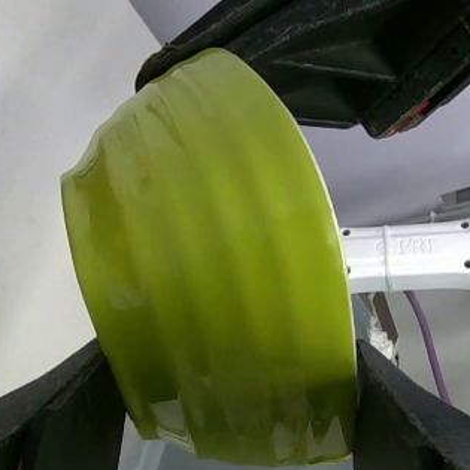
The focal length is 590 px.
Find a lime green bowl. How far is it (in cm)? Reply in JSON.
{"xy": [202, 223], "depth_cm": 11.0}
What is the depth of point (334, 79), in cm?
19.6
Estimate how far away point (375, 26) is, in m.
0.178
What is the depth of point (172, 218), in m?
0.111
